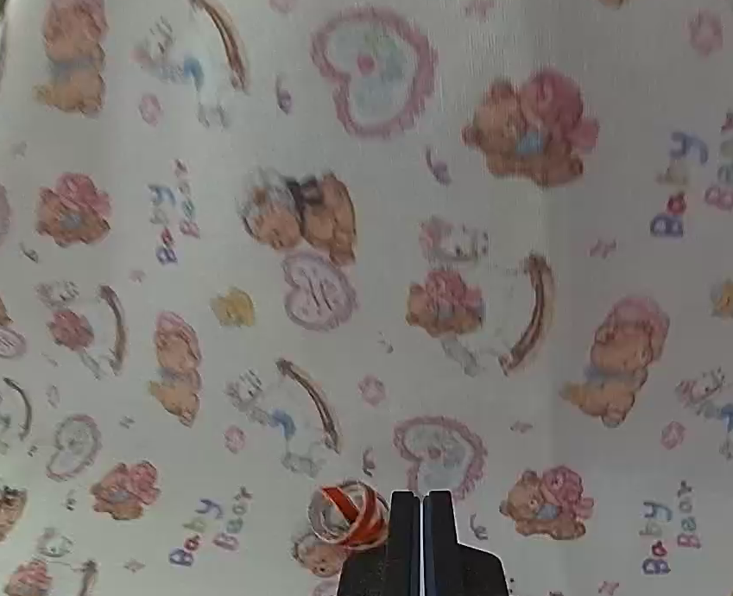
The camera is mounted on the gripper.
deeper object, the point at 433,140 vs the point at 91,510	The point at 91,510
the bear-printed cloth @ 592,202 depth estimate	13.1 centimeters
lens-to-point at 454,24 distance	11.9 centimeters
